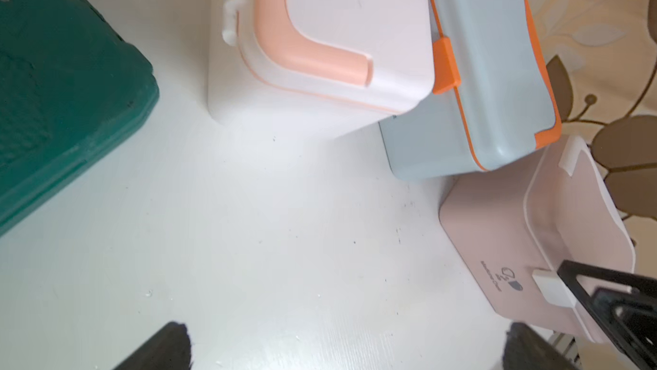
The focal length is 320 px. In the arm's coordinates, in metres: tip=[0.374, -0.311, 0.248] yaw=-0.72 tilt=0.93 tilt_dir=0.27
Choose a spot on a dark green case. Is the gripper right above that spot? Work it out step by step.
Dark green case: at (22, 89)
Going straight down, the gripper lands at: (190, 283)
Error right in the picture ~ -0.117 m
Error up in the picture ~ 0.112 m
Picture right, in the arm's axes = (cos(yaw), sin(yaw)) = (cos(-0.72), sin(-0.72)) = (0.752, -0.659)
Picture up, in the arm's axes = (-sin(yaw), cos(yaw)) = (0.659, 0.752)
Move = error right * picture right + error up * picture up = -0.117 * (0.752, -0.659) + 0.112 * (0.659, 0.752) = (-0.014, 0.161) m
Goal = tip + move = (0.374, -0.311) + (-0.014, 0.161) = (0.360, -0.150) m
Length of the move = sqrt((-0.014)**2 + 0.161**2) = 0.162 m
Lined up (within 0.02 m)? 0.162 >= 0.02, so no
